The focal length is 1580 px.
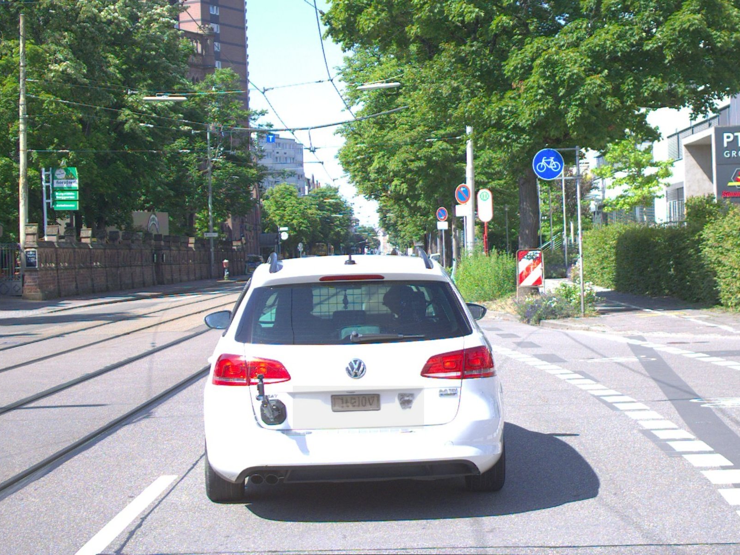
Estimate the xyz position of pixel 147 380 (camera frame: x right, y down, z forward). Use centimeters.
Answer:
(-271, 125, 1928)

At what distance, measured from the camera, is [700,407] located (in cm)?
1415

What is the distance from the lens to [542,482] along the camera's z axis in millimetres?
10066

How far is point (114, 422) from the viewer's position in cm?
1475

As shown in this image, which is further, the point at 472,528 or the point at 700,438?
the point at 700,438

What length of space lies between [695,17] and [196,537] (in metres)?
23.7

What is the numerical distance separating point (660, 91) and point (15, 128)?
127 feet

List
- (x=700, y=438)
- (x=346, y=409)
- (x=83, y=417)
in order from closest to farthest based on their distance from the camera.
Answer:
(x=346, y=409), (x=700, y=438), (x=83, y=417)

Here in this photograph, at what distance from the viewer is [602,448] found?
11.5 meters

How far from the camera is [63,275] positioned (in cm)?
6171

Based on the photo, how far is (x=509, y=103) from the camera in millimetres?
34624

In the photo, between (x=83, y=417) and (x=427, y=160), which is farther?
(x=427, y=160)

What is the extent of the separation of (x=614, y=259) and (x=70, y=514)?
134ft

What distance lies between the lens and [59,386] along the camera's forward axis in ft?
61.7

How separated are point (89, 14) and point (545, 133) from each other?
45.8m

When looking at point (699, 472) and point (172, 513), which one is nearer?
point (172, 513)

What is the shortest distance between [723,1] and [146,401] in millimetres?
18109

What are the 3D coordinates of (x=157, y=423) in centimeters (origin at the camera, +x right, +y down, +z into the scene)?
(-191, 130, 1429)

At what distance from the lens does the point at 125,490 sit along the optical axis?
33.8 feet

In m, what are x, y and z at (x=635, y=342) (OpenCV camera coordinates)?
(3.89, 0.95, 23.16)

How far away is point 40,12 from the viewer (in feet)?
235

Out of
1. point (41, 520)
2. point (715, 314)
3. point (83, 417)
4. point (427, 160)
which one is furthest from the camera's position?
point (427, 160)

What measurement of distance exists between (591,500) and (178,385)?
978 cm
